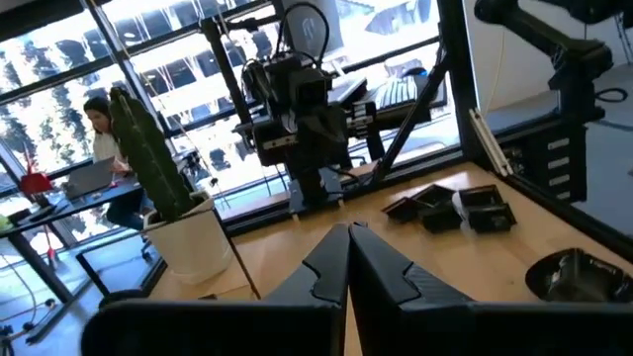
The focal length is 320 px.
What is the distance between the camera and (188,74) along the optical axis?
301.6 cm

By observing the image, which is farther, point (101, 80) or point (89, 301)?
point (101, 80)

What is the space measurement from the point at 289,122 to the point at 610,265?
0.429m

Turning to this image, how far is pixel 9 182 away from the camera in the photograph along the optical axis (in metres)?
3.114

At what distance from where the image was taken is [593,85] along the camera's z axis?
0.635 metres

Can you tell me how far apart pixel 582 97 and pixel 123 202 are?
2165mm

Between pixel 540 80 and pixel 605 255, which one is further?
pixel 540 80

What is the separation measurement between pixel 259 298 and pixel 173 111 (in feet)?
10.108

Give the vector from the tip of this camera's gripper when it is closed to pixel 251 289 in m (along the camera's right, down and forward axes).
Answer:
(-0.111, 0.142, 0.368)

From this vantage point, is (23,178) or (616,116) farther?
(23,178)

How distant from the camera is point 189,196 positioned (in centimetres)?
60.6

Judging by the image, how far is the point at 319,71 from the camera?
0.471 m

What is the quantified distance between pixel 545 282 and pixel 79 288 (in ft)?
10.415

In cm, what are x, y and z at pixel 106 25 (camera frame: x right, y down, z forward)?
(-189.5, -138.8, 281.5)

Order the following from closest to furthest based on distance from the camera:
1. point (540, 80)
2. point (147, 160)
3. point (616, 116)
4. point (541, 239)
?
point (541, 239) < point (147, 160) < point (616, 116) < point (540, 80)

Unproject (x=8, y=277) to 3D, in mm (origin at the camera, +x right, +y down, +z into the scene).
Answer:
(-2634, 814, 2689)

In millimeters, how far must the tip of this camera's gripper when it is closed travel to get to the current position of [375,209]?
546

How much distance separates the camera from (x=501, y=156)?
0.602 m

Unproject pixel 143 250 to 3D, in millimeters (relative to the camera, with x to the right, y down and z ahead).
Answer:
(-1546, 612, 2802)

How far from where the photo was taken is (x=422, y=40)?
9.467ft

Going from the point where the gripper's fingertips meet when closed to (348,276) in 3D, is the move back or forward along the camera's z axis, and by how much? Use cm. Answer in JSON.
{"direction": "back", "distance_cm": 3.3}

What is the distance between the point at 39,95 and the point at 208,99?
154.7 centimetres

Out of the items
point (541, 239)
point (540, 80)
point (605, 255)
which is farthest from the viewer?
point (540, 80)

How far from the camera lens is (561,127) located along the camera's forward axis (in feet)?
2.182

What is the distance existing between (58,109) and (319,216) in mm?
3477

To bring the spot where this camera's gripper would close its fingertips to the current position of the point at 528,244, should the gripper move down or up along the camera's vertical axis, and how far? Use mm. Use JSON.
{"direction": "down", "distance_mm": 67}

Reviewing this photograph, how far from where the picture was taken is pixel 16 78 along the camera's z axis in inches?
113.76
